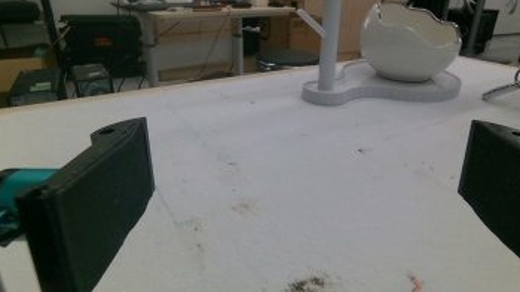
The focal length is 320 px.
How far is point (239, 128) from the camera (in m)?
0.327
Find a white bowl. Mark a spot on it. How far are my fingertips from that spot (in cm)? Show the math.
Where the fingertips would meet: at (300, 135), depth ≈ 11.4 cm
White bowl: at (410, 42), depth ≈ 40.2 cm
Forward = object depth − fingertip depth = 40.2 − 11.4 = 28.8 cm
Right of the fingertips ≈ 16.2 cm
Down from the fingertips ≈ -9.8 cm
Straight-line distance = √(forward² + right² + down²) = √(28.8² + 16.2² + (-9.8)²) = 34.5 cm
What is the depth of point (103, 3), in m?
2.426
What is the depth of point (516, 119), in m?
0.370
